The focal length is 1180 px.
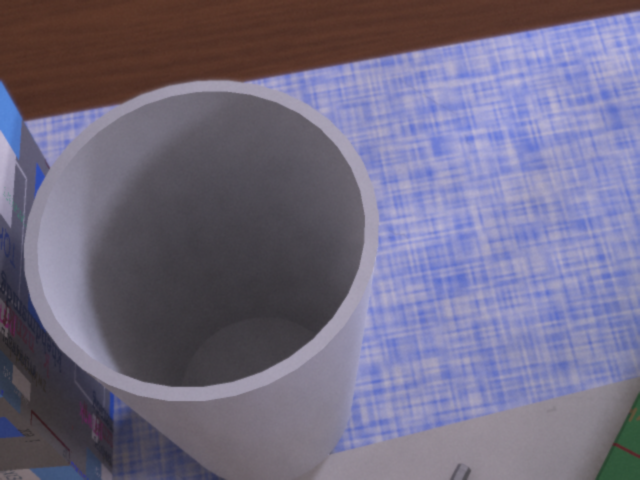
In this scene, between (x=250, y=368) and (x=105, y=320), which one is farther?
(x=250, y=368)

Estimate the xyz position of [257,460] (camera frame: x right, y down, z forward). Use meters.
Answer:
(-0.016, 0.057, 0.306)

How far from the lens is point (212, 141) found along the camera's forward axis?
28.7 centimetres

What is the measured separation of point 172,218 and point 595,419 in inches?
5.39

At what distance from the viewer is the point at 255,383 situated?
0.784 ft

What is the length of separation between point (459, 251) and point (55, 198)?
15.0 cm

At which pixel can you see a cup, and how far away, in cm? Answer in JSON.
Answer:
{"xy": [212, 270], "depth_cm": 33.5}

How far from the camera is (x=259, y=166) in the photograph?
0.964 feet

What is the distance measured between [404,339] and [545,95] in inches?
3.92

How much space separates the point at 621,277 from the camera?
365 millimetres

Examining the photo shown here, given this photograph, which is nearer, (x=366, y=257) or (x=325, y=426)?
(x=366, y=257)

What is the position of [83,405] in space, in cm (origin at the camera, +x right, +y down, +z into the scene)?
(-6.5, 4.5, 32.3)

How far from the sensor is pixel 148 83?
131.1 cm

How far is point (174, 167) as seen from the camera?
29.3 cm

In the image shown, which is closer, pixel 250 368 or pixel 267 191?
pixel 267 191

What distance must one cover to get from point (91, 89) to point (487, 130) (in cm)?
98.1

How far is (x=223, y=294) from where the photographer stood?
1.139ft

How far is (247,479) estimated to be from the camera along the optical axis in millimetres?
333
